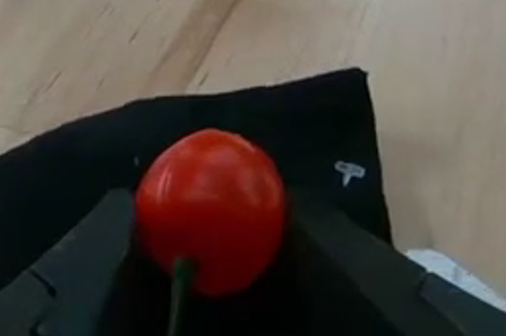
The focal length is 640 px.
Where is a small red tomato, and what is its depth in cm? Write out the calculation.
Location: (211, 207)
Edge pixels: (152, 163), (275, 255)
Apparent size = √((275 - 152)² + (255 - 163)²) = 154 px
True size ≈ 2.2 cm
Depth = focal length · true size / apparent size = 640 · 2.2 / 154 = 9.1 cm
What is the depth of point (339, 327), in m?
0.076
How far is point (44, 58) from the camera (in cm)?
15.6
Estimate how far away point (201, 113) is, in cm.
12.4
